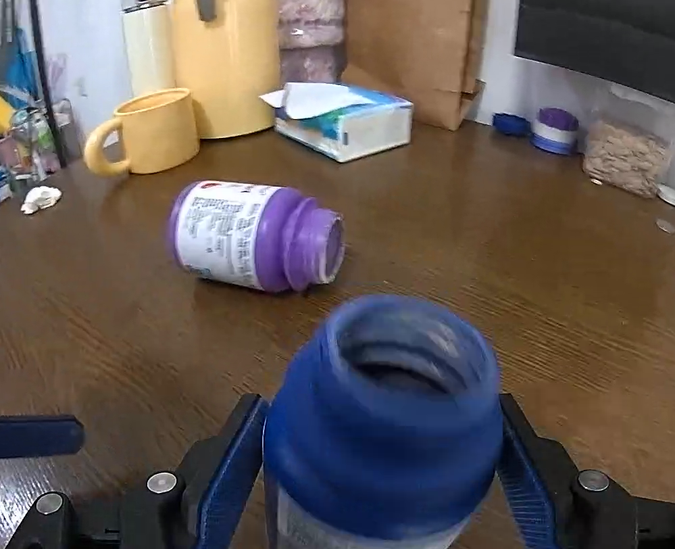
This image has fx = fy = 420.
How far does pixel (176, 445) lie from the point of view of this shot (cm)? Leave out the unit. 17.5
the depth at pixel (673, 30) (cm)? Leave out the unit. 23.7
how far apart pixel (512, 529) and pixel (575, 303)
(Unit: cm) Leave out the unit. 16.0
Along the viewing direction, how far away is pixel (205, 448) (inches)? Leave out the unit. 3.5
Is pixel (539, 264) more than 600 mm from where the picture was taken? Nope
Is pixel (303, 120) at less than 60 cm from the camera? Yep
